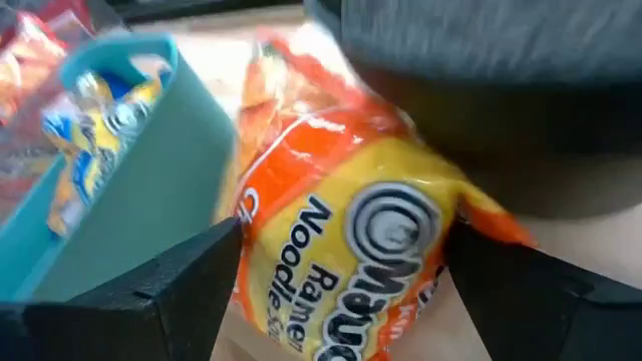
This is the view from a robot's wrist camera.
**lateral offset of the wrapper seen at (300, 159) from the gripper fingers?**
Left 0.016 metres.

